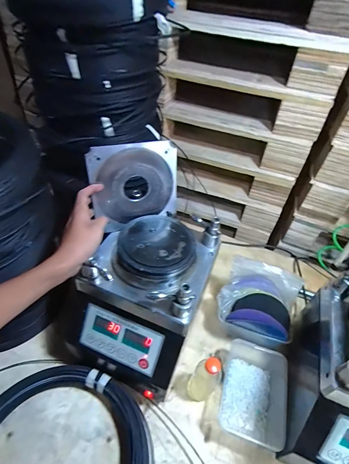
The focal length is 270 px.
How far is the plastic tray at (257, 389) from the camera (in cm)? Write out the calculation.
Endpoints: (263, 347), (250, 441)
True size ≈ 19.9 cm
Size in pixels = √((263 − 250)² + (441 − 347)²) = 95 px
Distance from the camera = focal length × true size / size in pixels = 270 × 19.9 / 95 = 56.6 cm
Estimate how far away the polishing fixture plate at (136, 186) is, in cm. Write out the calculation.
Endpoints: (120, 144), (120, 230)
True size ≈ 17.0 cm
Size in pixels = 230 − 144 = 86 px
Distance from the camera = focal length × true size / size in pixels = 270 × 17.0 / 86 = 53.4 cm
